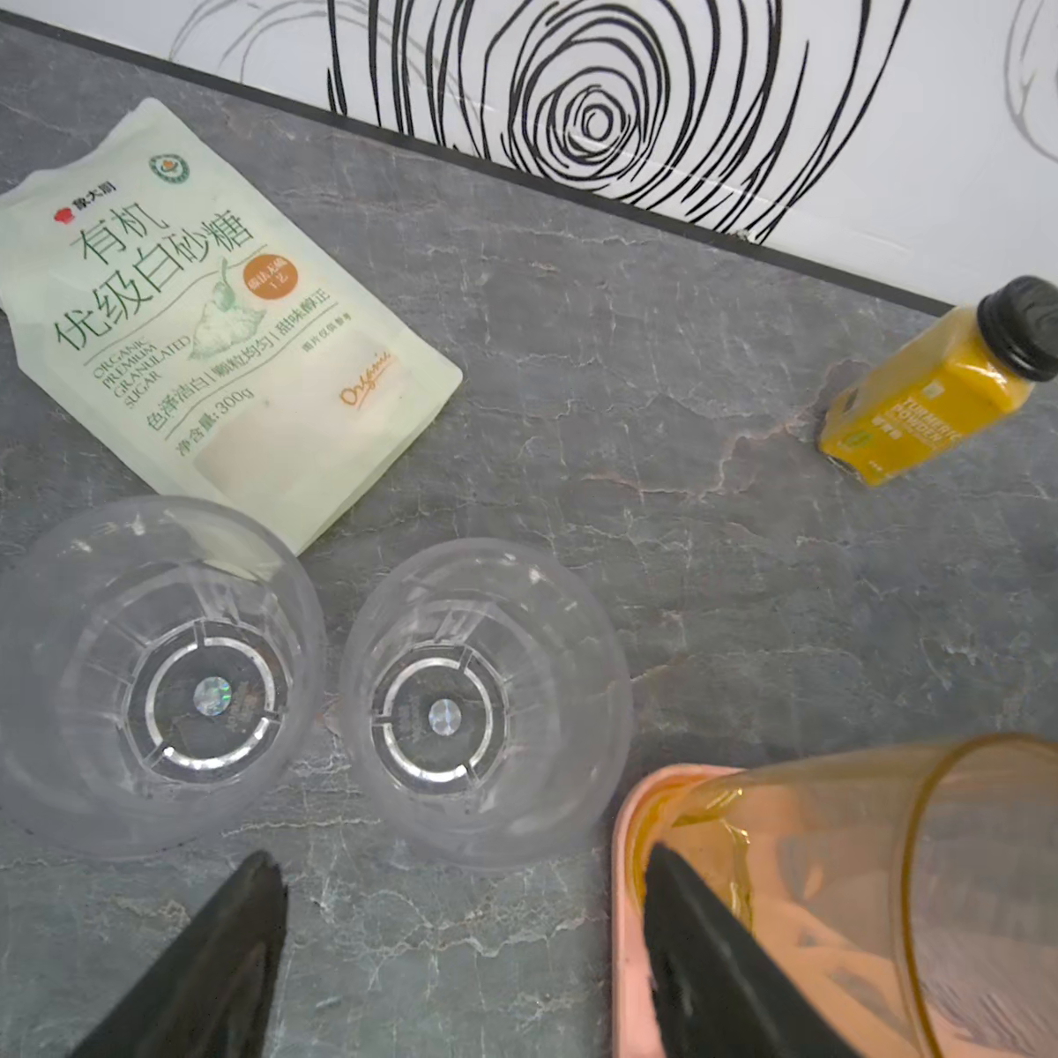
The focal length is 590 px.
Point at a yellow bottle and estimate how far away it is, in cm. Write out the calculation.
Position in the image: (962, 376)
Opposite edges: (917, 337), (985, 426)
Apparent span = √((985 - 917)² + (426 - 337)²) = 112 px
Physical span ≈ 5.0 cm
Depth = focal length × physical span / apparent span = 590 × 5.0 / 112 = 26.3 cm
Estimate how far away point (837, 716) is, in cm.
28.8
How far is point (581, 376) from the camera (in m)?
0.32
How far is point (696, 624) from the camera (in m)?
0.29
